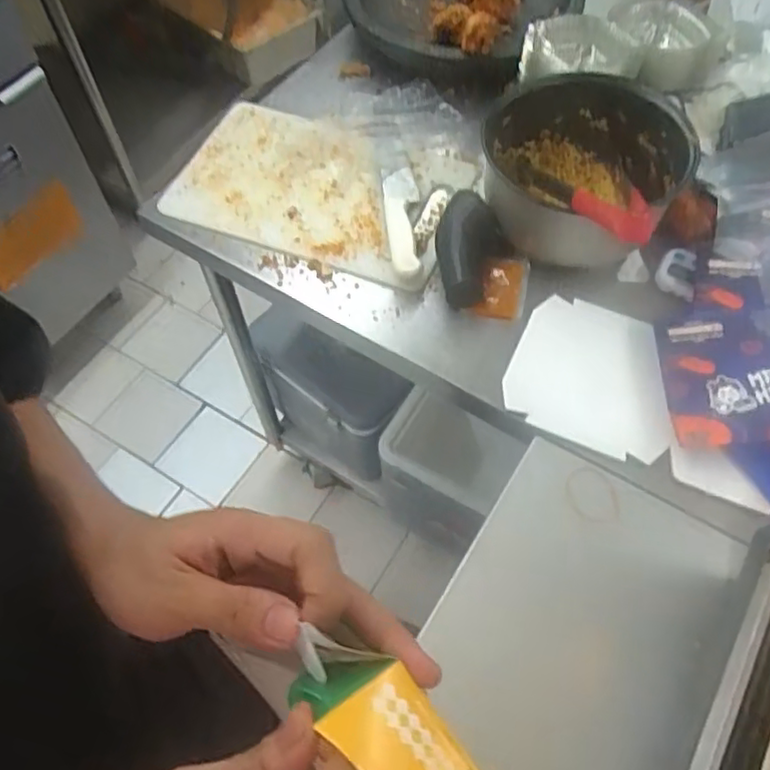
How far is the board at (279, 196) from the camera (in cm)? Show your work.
Opposite edges: (170, 182), (434, 264)
True span ~ 36.0 cm
Span in pixels = sqrt((434 - 170)**2 + (264 - 182)**2) = 276 px
Focal length ~ 660 px
Distance = focal length * true span / span in pixels = 660 * 36.0 / 276 = 86.1 cm
